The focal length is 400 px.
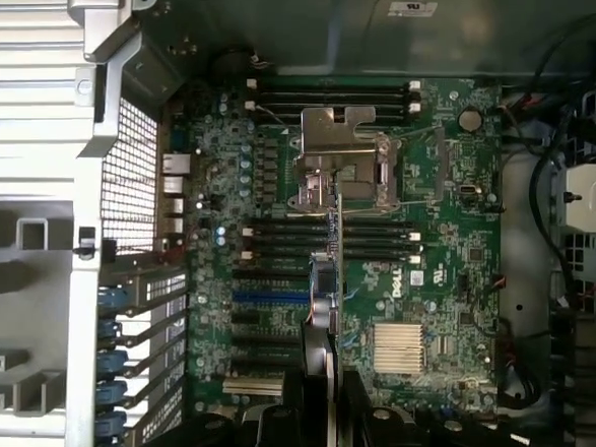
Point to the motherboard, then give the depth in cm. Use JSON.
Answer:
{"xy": [423, 284], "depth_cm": 36.8}

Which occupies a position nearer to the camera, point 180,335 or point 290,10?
point 290,10

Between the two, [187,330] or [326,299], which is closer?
[326,299]

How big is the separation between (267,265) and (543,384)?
0.893 feet

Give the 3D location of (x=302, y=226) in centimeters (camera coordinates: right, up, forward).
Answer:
(0.4, -0.2, 37.2)

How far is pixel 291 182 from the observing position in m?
0.38

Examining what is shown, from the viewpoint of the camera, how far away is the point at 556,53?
322mm

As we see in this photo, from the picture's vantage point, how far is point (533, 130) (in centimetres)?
37.3

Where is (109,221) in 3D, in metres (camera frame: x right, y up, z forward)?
(-0.116, 0.001, 0.242)

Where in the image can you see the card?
[328, 284]

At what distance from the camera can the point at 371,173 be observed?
371 millimetres

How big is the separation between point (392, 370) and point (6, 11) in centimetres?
52.9

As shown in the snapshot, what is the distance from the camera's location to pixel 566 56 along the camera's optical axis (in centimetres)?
32.6

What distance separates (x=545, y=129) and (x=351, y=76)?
0.19 metres

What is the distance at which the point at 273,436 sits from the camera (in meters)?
0.09

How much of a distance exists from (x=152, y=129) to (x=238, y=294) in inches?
6.39

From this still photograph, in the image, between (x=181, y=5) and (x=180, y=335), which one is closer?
(x=181, y=5)

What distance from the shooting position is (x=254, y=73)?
0.37m

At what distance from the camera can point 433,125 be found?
373mm
